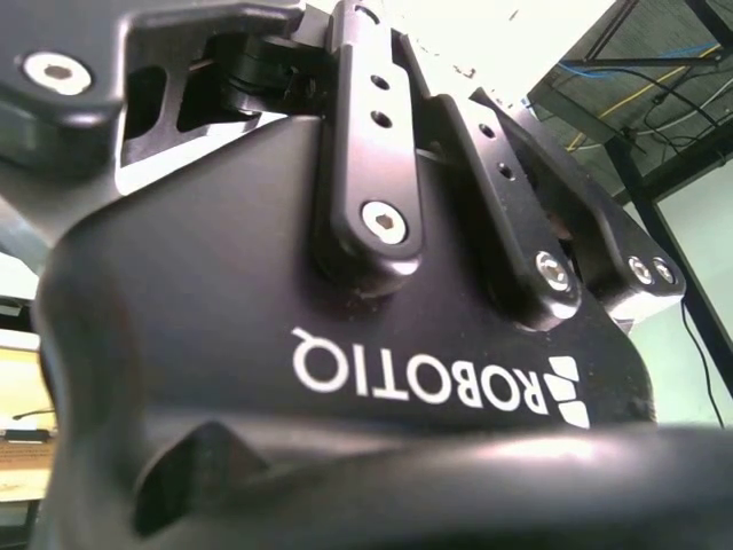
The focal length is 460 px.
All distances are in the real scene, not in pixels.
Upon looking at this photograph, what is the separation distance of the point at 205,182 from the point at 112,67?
2.2 centimetres

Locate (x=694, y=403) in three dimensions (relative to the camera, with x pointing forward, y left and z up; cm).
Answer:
(119.8, -88.4, -34.9)

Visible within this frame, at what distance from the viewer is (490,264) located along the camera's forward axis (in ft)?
0.283

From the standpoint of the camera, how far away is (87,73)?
0.067 meters

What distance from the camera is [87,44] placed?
0.069 m

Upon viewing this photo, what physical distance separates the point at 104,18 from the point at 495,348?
0.084m

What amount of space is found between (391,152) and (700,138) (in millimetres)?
1476

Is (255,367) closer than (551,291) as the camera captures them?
Yes

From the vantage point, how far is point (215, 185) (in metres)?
0.073

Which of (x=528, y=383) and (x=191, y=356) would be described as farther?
(x=528, y=383)

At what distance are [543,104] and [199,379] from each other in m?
1.360

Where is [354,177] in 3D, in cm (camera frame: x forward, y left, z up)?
(7.7, 0.2, 1.6)

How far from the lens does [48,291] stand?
60 millimetres

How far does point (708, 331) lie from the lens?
102.7cm

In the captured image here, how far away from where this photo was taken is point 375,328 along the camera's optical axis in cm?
6.8

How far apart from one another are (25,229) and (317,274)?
4.4cm

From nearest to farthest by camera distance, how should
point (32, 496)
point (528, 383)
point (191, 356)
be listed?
point (191, 356) → point (528, 383) → point (32, 496)

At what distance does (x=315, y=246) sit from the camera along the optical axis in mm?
72

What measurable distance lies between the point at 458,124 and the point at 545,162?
32 millimetres

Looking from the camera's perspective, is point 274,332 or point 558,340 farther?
point 558,340

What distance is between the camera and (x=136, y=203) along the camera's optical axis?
0.214 feet

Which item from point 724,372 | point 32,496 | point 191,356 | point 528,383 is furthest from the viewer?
point 32,496

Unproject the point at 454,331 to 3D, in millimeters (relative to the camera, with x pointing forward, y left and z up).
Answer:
(74, -15, -10)
